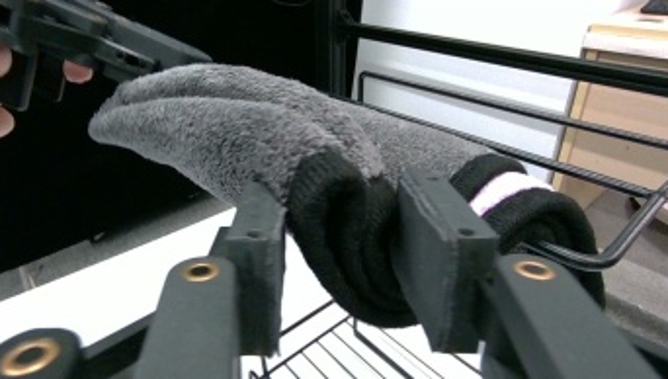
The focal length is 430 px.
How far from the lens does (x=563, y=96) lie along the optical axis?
1.27 meters

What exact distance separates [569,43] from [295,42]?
89.5 centimetres

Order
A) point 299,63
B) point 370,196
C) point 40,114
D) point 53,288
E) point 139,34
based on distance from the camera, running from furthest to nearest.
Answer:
point 299,63
point 40,114
point 53,288
point 139,34
point 370,196

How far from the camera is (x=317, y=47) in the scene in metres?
1.49

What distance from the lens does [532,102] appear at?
1.34 metres

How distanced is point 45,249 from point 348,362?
1390 millimetres

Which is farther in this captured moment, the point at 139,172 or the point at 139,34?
the point at 139,172

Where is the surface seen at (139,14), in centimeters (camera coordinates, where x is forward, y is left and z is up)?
(117.6, 56.5, 50.9)

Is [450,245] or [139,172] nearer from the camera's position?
[450,245]

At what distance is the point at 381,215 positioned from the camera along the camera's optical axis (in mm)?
92

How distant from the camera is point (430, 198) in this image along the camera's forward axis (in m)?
0.08

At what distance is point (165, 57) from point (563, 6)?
1.31 meters

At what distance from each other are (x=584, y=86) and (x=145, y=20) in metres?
1.28

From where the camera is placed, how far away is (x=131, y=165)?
143.8 centimetres

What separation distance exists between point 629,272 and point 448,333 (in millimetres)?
1627

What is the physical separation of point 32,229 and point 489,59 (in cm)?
147.1

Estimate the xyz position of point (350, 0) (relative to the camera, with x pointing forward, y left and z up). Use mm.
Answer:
(1401, -54, 631)

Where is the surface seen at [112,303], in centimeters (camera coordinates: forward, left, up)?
(45.7, 24.6, -12.7)

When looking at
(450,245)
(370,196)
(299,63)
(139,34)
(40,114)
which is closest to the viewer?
(450,245)

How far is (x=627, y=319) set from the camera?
1244mm

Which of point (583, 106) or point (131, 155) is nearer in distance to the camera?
point (583, 106)

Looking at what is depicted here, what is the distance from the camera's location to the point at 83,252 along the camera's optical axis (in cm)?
149.1

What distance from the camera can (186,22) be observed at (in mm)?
1280
